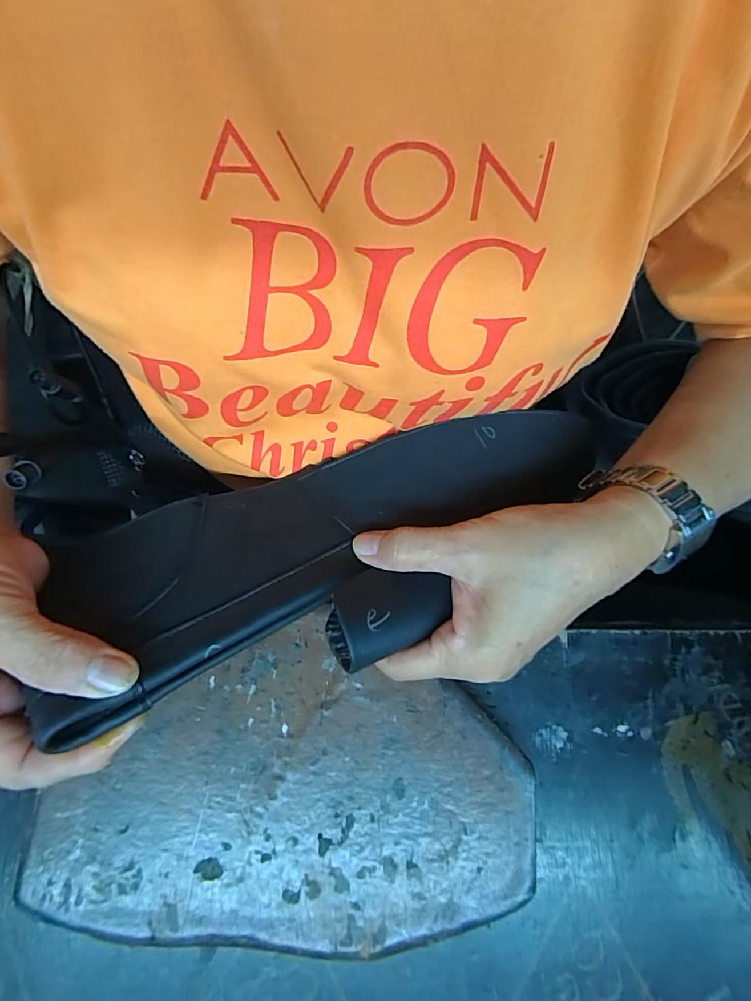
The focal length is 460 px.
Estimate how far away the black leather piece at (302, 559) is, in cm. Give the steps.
Edge pixels: (42, 613), (594, 445)
Actual size ≈ 29.5 cm
Size in pixels = √((594 − 42)² + (613 − 445)²) = 577 px
Distance = focal length × actual size / size in pixels = 460 × 29.5 / 577 = 23.5 cm
